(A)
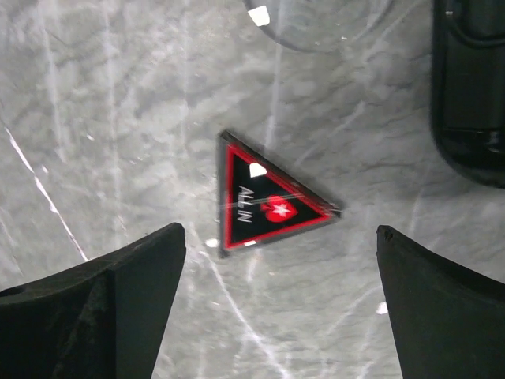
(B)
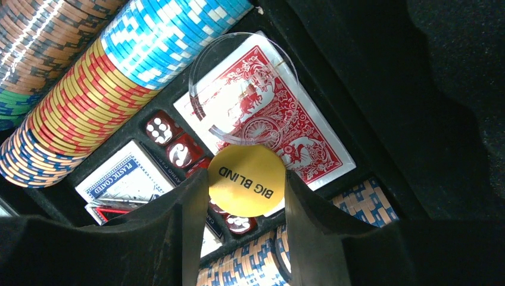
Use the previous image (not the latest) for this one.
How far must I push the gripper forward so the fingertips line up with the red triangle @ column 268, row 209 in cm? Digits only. 2.0
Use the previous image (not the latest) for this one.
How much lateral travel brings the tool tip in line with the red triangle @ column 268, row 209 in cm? 0.6 left
